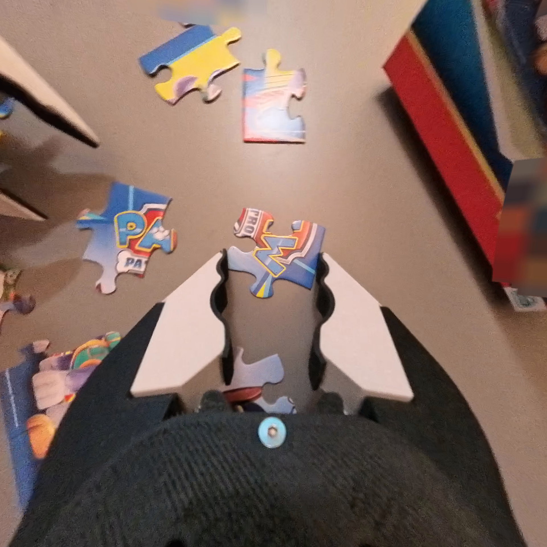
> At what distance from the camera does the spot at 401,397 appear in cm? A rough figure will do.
6 cm
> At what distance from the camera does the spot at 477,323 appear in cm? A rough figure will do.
15 cm
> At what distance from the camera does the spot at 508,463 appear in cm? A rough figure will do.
14 cm
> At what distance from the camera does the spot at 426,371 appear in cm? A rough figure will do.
7 cm
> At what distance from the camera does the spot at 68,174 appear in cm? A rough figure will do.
16 cm
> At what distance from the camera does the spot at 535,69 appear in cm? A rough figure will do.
10 cm
